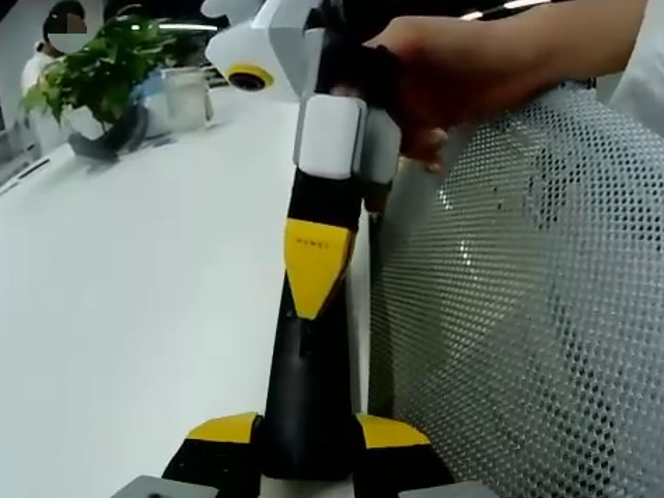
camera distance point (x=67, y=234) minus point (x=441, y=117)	11.0 centimetres
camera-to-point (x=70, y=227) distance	24.9 centimetres
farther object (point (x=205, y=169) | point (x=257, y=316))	Point (x=205, y=169)
